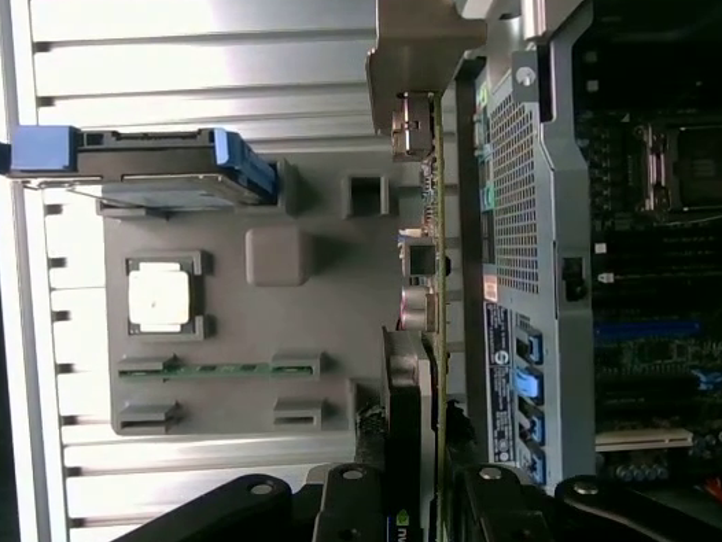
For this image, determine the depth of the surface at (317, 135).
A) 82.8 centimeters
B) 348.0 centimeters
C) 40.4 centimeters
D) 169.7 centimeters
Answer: C) 40.4 centimeters
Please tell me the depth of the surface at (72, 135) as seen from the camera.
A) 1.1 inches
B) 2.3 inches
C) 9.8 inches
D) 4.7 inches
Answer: C) 9.8 inches
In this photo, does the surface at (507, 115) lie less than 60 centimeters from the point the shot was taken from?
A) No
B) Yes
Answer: B) Yes
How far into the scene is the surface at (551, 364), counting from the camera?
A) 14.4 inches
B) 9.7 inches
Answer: B) 9.7 inches
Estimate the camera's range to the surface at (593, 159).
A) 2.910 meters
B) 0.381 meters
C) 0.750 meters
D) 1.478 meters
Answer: B) 0.381 meters
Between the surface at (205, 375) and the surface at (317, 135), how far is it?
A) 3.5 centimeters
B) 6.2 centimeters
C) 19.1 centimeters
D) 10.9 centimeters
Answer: C) 19.1 centimeters
